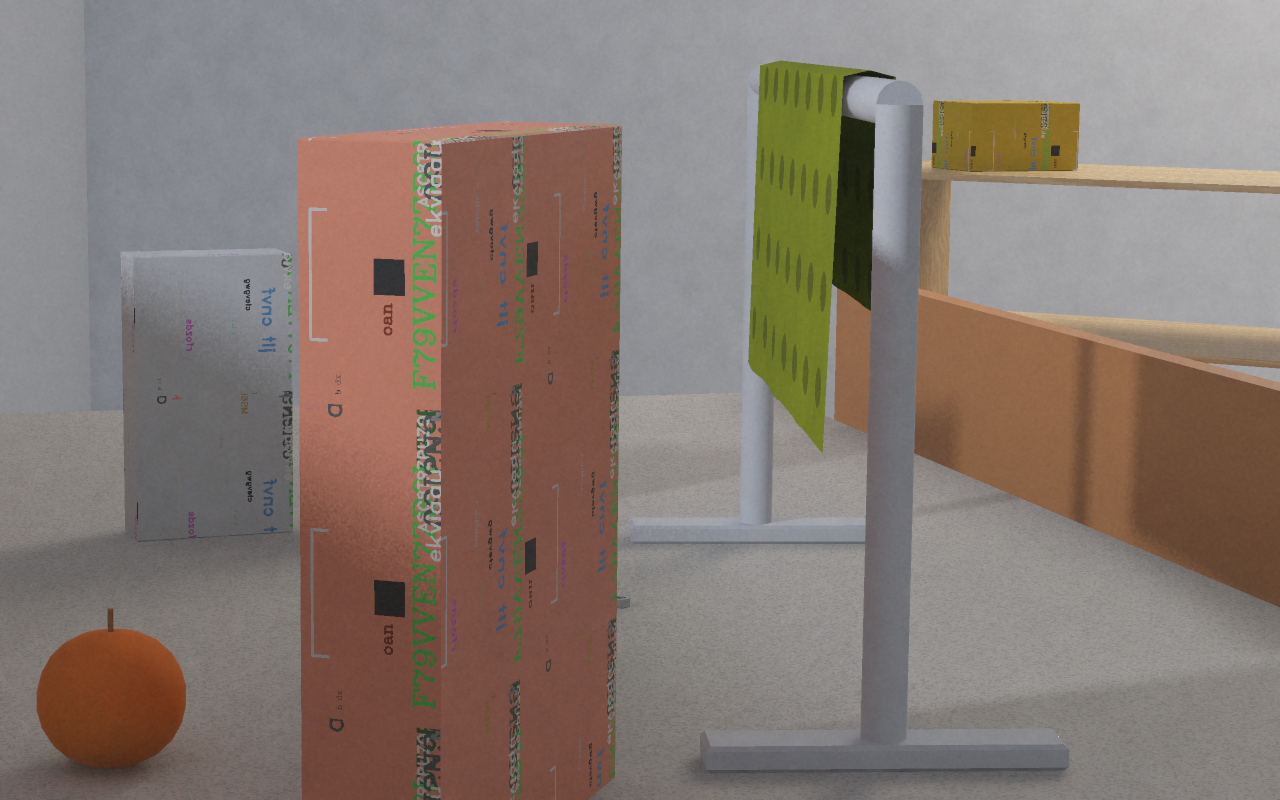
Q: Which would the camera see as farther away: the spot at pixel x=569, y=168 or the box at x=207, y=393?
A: Looks like the box at x=207, y=393.
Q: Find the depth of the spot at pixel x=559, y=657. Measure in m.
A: Its depth is about 1.055 meters.
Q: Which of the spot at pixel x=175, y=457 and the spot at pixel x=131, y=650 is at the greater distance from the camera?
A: Probably the spot at pixel x=175, y=457.
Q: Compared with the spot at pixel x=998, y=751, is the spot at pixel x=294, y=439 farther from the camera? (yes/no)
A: yes
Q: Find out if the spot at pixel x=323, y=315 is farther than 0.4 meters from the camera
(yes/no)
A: yes
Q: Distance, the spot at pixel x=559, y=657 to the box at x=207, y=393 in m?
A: About 0.638 meters apart.
